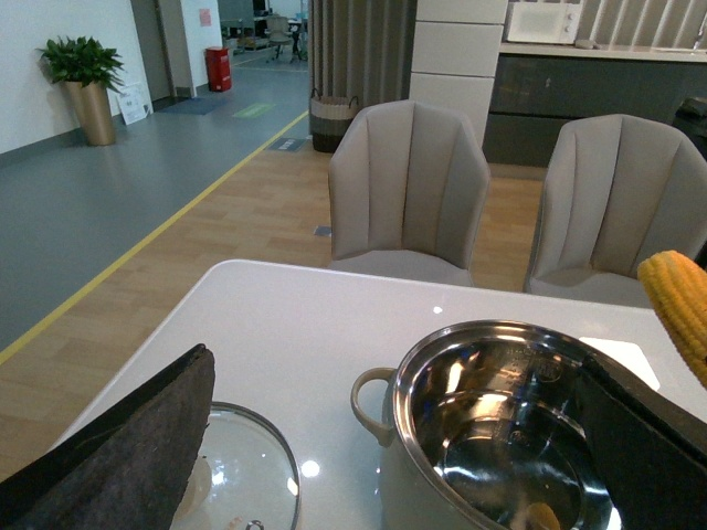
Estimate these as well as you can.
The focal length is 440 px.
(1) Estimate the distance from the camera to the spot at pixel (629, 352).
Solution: approximately 65 centimetres
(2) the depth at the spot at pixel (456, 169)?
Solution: approximately 131 centimetres
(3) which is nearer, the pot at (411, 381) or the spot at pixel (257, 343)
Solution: the pot at (411, 381)
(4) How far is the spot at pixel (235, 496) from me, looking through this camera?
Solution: approximately 44 centimetres
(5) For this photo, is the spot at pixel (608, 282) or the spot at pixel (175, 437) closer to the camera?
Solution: the spot at pixel (175, 437)
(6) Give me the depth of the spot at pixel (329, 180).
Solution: approximately 134 centimetres
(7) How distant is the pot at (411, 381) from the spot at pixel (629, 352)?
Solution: approximately 44 centimetres
